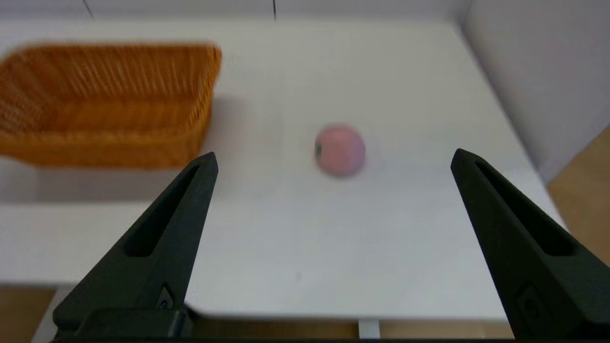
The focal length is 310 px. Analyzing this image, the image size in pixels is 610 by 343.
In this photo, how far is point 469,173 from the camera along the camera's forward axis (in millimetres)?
108

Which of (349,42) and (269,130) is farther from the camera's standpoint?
(349,42)

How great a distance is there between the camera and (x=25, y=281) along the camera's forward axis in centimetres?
34.9

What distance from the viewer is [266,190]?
44.0 cm

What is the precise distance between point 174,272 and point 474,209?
102mm

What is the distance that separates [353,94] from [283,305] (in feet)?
1.24

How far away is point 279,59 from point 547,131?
0.46 m

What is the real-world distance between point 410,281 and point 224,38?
1.888 ft

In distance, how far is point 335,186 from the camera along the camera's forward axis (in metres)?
0.45

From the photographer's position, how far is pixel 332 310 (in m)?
0.33

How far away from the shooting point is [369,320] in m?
0.33

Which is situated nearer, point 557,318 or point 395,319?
point 557,318

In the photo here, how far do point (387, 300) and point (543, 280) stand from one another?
295 millimetres

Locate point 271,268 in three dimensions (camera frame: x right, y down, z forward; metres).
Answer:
(-0.007, 0.103, 0.367)

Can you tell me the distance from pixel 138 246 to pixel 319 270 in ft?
1.01

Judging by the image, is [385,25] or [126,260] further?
[385,25]

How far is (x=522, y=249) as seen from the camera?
80mm

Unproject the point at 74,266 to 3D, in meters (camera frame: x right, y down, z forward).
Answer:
(-0.249, 0.104, 0.363)

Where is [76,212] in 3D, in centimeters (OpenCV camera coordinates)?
(-28.2, 4.2, 41.8)

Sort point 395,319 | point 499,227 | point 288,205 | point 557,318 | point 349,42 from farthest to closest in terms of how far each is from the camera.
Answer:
1. point 349,42
2. point 288,205
3. point 395,319
4. point 499,227
5. point 557,318

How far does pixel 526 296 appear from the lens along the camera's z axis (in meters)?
0.08

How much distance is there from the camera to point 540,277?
0.239 feet

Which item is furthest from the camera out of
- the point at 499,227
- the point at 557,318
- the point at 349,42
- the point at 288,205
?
the point at 349,42
